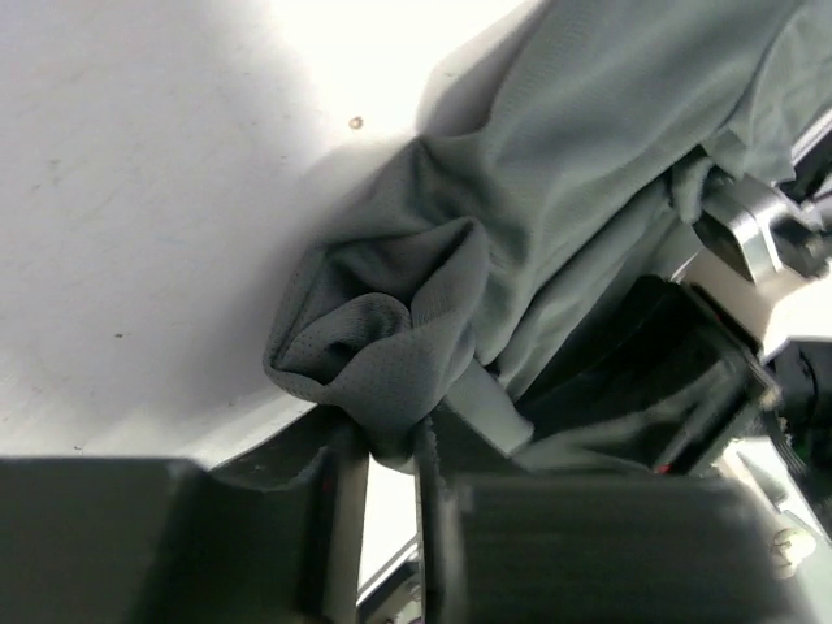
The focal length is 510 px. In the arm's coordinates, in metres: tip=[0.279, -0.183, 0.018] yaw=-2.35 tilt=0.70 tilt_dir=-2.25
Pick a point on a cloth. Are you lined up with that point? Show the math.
Cloth: at (446, 286)
Where the gripper would land, going straight down: (370, 351)
Offset right in the image: about 0.010 m
Offset up in the image: about 0.037 m
Image right, in the arm's axes = (cos(yaw), sin(yaw)) = (cos(-2.35), sin(-2.35)) = (-0.703, -0.711)
Image up, in the arm's axes = (-sin(yaw), cos(yaw)) = (0.711, -0.703)
Move = offset right * image right + offset up * image up = 0.010 * (-0.703, -0.711) + 0.037 * (0.711, -0.703) = (0.019, -0.033) m
Goal = tip + move = (0.279, -0.183) + (0.019, -0.033) = (0.298, -0.216) m
Length of the move = sqrt(0.019^2 + (-0.033)^2) = 0.038 m
Lined up (within 0.02 m)? 0.038 >= 0.02, so no
